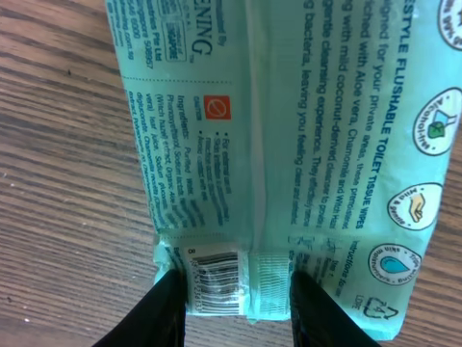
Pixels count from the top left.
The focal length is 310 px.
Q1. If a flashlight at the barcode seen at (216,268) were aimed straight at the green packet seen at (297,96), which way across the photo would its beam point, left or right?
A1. Right.

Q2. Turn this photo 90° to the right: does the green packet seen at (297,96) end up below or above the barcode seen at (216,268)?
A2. Below.

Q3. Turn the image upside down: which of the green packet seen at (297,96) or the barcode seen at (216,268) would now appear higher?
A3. The barcode.

